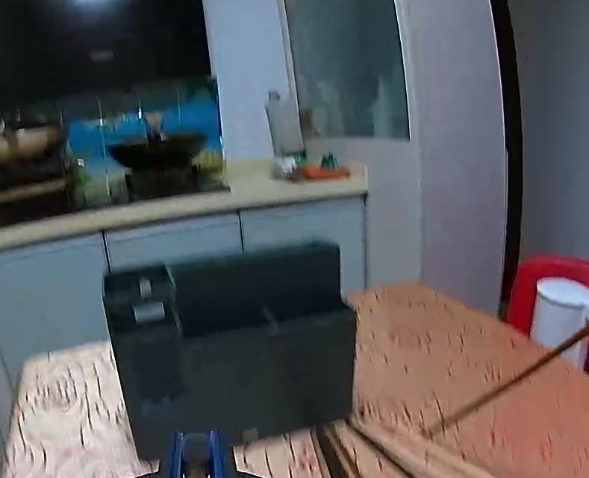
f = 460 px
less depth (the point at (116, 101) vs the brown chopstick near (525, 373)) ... brown chopstick near (525, 373)
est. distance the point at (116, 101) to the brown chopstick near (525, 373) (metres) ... 1.57
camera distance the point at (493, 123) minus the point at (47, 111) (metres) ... -0.33
